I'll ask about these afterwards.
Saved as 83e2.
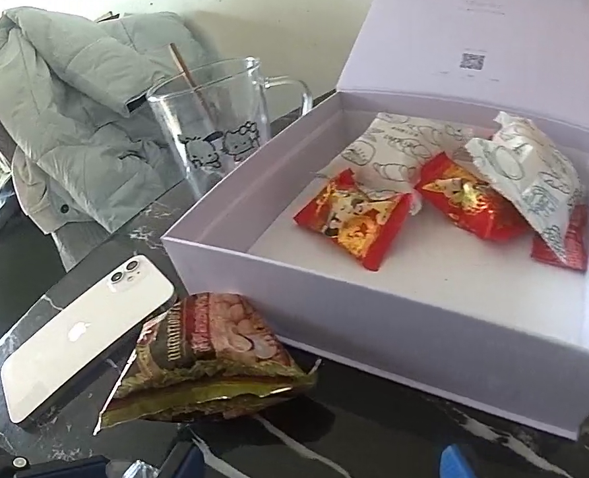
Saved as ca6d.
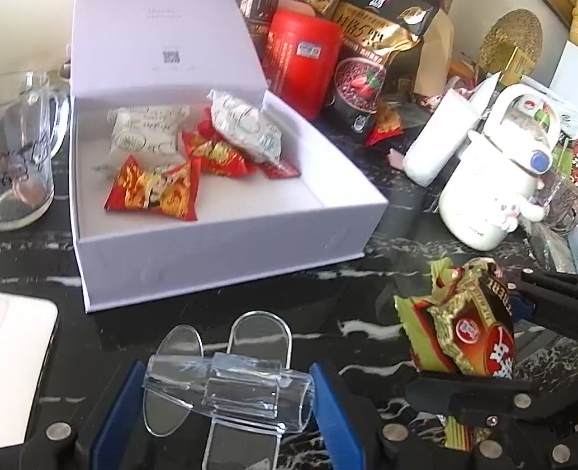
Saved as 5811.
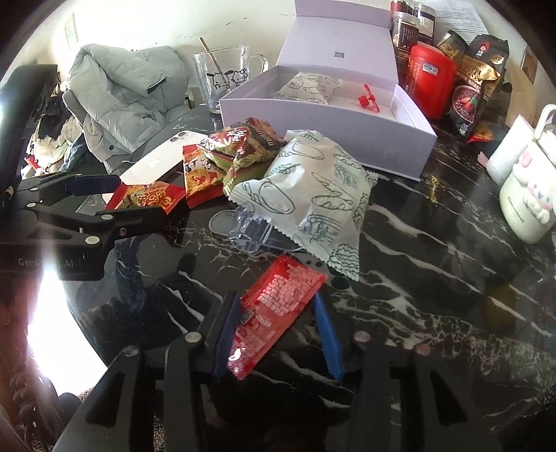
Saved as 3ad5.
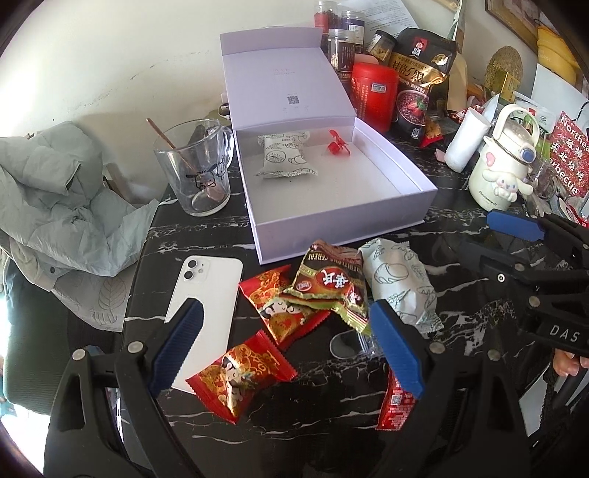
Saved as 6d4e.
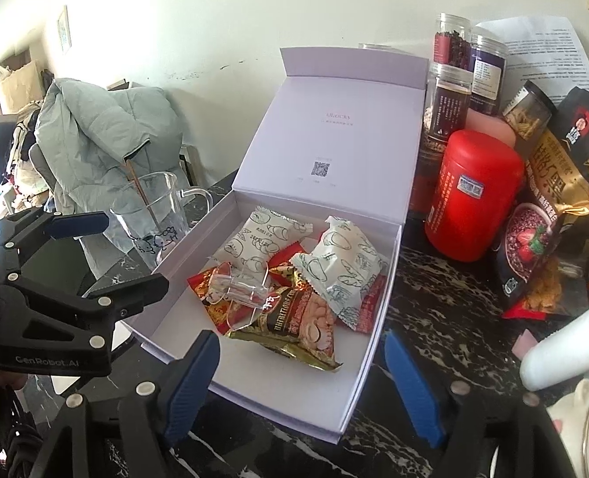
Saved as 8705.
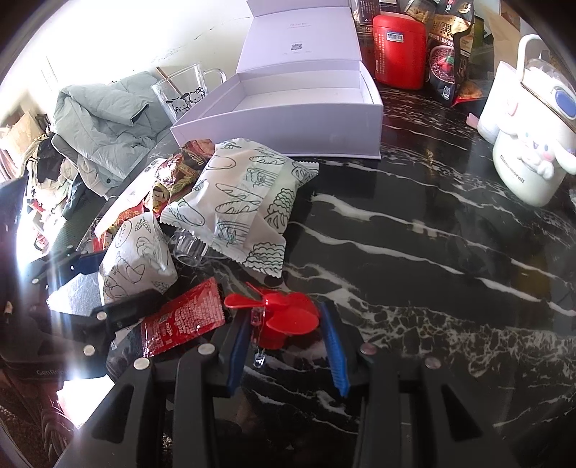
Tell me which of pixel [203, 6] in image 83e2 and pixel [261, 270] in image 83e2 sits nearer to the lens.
pixel [261, 270] in image 83e2

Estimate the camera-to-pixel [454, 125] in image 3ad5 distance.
roughly 35.4 cm

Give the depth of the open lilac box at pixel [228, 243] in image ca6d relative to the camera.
roughly 20.4 cm

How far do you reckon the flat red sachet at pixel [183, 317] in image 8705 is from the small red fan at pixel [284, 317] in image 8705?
roughly 7.7 cm

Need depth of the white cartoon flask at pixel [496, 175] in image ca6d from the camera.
roughly 30.7 cm

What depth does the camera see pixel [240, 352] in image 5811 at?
roughly 11.0 cm

